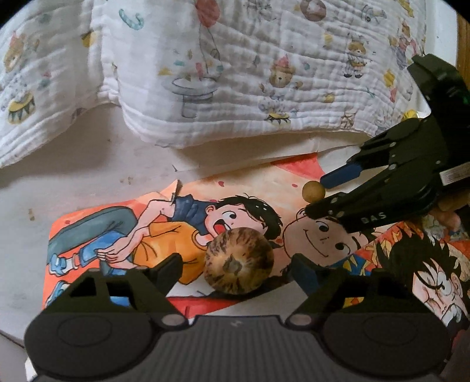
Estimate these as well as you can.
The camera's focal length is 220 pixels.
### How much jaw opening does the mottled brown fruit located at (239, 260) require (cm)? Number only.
5

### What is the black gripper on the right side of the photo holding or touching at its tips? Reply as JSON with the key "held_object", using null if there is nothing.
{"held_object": "small round brown object"}

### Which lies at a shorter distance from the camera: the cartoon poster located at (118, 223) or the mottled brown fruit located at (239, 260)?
mottled brown fruit

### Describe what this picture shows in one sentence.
A round brown object sits in front of a colourful cartoon picture with white quilted fabric above it, while dark gripper parts reach in from the bottom and the right.

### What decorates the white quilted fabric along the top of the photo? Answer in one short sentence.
It is printed with small, colourful cartoon figures.

